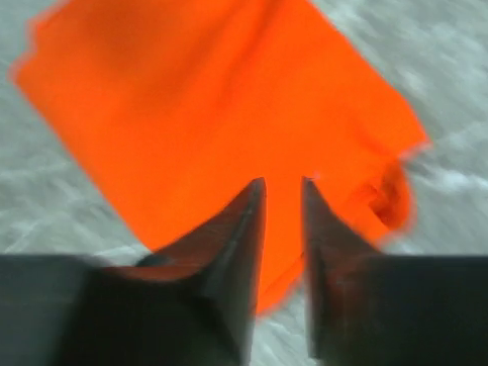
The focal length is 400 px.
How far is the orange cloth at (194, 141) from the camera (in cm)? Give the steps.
Real size ≈ 20.0 cm
Opposite edges: (116, 209), (331, 26)
Apparent size = √((331 - 116)² + (209 - 26)²) = 282 px
Depth = focal length × real size / apparent size = 400 × 20.0 / 282 = 28.4 cm
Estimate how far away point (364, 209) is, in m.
0.27
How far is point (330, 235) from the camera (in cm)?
9.2
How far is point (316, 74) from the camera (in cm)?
27.4
